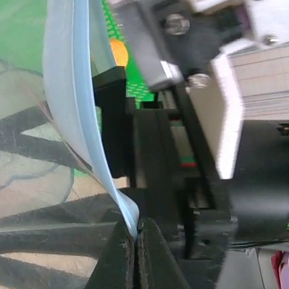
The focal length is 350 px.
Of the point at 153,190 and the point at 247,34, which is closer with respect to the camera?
the point at 247,34

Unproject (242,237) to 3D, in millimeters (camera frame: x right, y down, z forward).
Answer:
(41, 39, 152)

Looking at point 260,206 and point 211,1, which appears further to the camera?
point 260,206

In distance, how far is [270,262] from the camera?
35.74 inches

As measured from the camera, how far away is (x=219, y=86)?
0.362 feet

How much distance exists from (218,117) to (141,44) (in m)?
0.04

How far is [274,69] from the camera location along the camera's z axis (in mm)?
741

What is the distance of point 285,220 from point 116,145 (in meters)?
0.09

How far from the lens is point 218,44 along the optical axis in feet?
0.32

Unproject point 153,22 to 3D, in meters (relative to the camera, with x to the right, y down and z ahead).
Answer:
(0.003, -0.037, 0.102)

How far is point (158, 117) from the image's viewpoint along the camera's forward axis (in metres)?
0.16

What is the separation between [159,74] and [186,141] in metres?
0.04

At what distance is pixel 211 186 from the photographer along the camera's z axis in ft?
0.39

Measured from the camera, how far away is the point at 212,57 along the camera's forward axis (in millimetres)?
100

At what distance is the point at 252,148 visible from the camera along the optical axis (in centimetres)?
15.0

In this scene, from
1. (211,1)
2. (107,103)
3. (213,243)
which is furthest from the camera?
(107,103)
